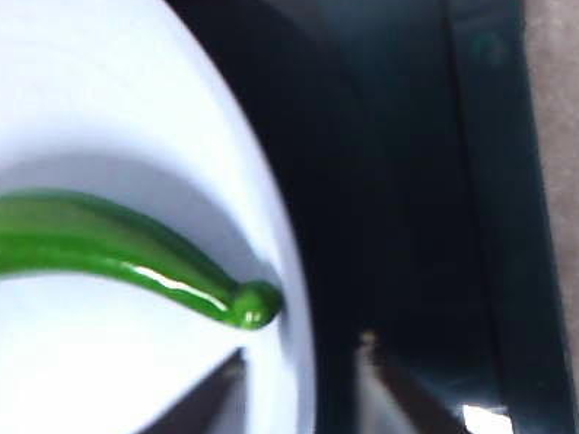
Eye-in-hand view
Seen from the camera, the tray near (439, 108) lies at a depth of 0.129 metres.
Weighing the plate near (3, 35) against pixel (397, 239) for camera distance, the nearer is pixel (397, 239).
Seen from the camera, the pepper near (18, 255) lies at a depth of 0.144 metres.
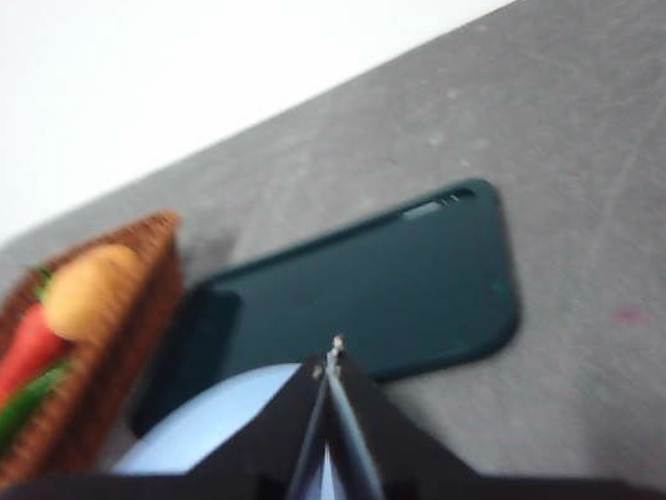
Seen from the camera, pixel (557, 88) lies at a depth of 0.461 metres.
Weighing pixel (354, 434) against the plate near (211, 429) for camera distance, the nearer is pixel (354, 434).
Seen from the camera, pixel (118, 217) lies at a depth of 0.775 metres.
